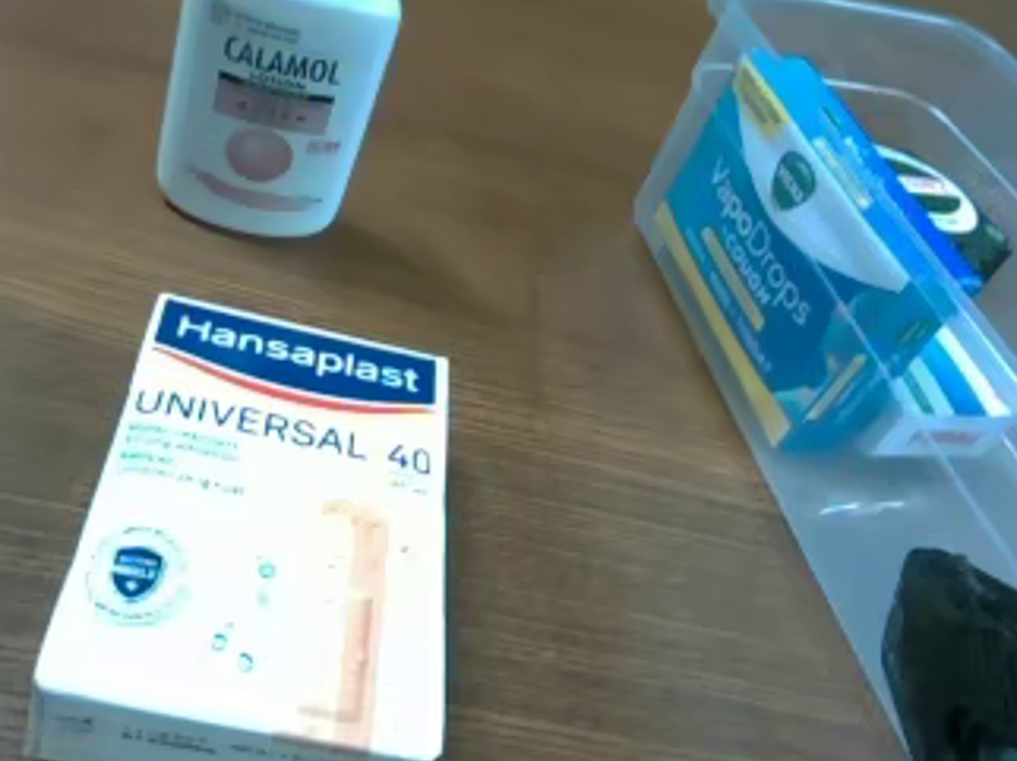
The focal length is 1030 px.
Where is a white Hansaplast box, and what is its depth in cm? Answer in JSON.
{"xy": [241, 674], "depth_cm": 20.3}
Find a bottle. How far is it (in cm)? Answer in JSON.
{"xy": [288, 11], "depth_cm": 28.7}
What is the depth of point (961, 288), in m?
0.29
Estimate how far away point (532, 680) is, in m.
0.26
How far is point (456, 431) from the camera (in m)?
0.31
